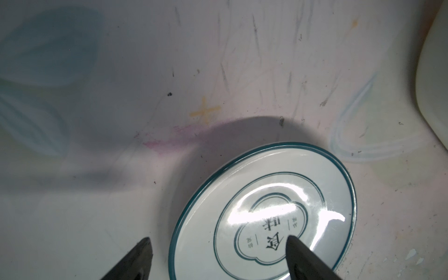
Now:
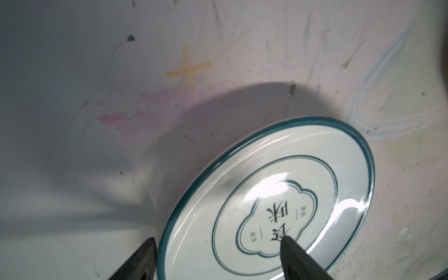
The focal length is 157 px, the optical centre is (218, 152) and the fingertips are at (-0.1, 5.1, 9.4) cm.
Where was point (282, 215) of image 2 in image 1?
[275, 224]
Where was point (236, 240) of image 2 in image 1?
[234, 244]
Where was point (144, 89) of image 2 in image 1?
[175, 125]
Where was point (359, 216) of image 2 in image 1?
[348, 230]
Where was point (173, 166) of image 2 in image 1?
[191, 178]
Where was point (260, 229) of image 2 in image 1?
[255, 236]
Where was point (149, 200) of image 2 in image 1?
[172, 204]
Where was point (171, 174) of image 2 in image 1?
[190, 184]
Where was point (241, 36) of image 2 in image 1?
[241, 88]
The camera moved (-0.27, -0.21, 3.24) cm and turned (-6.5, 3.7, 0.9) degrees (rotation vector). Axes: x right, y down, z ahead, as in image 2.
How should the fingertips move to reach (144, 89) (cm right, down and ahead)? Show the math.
Same point in image 1: (175, 125)
Lens distortion: small
Corrected for the turn = (175, 125) rotated by (6.5, -3.7, -0.9) degrees = (162, 106)
Shift in x = 162 - 144 = 18 px
Pixels from centre = 162 - 218 = -56 px
Depth = (focal length · move right - pixels from centre · move ahead) / shift = (157 · (-0.27) - (-56) · 3.24) / 18 = (-42.39 - (-181.44)) / 18 = 139.05 / 18 = 7.7 cm
Right of the camera ≈ -3.6 cm
Down from the camera ≈ -2.9 cm
Offset = (right, down, depth) - fingertips = (-3.6, -2.9, 7.7) - (-0.1, 5.1, 9.4) = (-3.5, -8.0, -1.7) cm
Would closing now pinch that exact spot? no
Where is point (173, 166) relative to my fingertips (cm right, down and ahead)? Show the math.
Same point in image 1: (191, 178)
Lens distortion: small
Corrected for the turn = (191, 178) rotated by (6.5, -3.7, -0.9) degrees = (181, 161)
Shift in x = 181 - 173 = 8 px, too small to triangulate
Depth by eye ≈ 9.4 cm
Right of the camera = (x - centre x) · depth / focal length = (173 - 218) · 9.4 / 157 = -2.7 cm
Down from the camera = (y - centre y) · depth / focal length = (166 - 152) · 9.4 / 157 = 0.8 cm
Offset = (right, down, depth) - fingertips = (-2.7, 0.8, 9.4) - (-0.1, 5.1, 9.4) = (-2.6, -4.3, 0.0) cm
Would closing now pinch that exact spot? no
